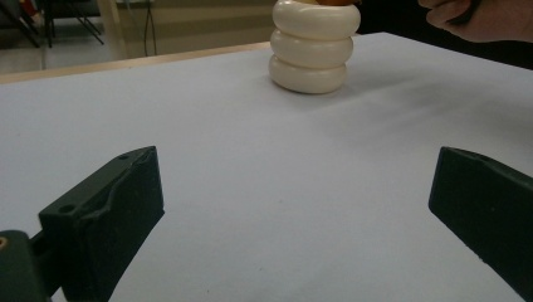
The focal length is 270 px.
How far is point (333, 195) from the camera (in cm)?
20.1
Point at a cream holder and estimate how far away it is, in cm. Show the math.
Position in the image: (312, 44)
Opposite edges: (270, 43), (351, 50)
Size in the image = √((351 − 270)² + (50 − 43)²) = 81 px
Physical size ≈ 9.8 cm
Distance = focal length × physical size / size in the image = 270 × 9.8 / 81 = 32.7 cm
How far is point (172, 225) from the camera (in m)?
0.17
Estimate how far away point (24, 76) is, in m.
0.37
